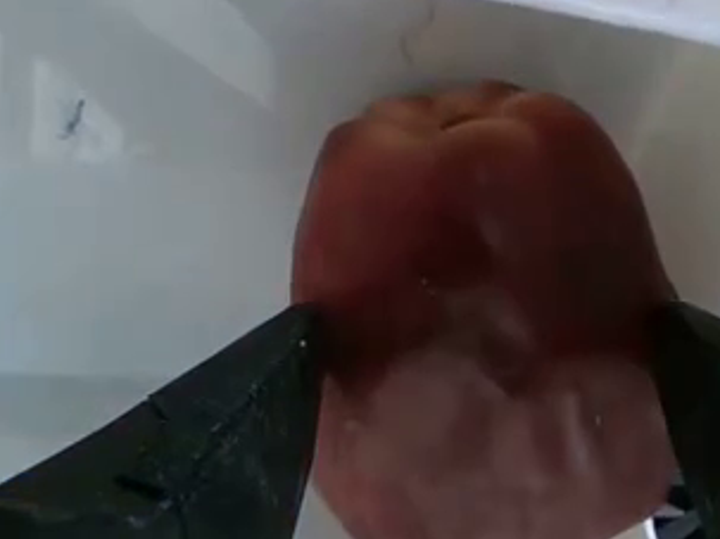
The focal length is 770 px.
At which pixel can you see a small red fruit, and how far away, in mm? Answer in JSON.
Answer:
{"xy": [485, 241], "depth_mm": 100}

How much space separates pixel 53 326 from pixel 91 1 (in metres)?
0.071

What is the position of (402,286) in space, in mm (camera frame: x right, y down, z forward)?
(6, 2, 104)

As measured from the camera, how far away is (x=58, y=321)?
155mm

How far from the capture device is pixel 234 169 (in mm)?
132

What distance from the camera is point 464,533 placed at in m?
0.108

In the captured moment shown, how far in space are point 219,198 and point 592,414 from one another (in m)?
0.072

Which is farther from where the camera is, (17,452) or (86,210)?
(17,452)

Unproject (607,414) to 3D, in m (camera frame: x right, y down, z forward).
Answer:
(0.034, 0.020, 0.105)

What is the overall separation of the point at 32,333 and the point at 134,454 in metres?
0.099

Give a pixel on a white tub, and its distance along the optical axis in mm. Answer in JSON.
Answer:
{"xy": [36, 100], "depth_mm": 120}

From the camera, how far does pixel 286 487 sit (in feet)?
0.298

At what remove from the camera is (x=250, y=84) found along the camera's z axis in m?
0.120

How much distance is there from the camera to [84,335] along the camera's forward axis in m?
0.158

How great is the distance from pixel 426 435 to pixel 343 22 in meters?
0.061

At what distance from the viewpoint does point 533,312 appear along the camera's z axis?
0.101 metres

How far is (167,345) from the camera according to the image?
16.2cm

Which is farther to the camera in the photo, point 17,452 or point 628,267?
point 17,452

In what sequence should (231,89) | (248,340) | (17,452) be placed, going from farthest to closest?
(17,452)
(231,89)
(248,340)
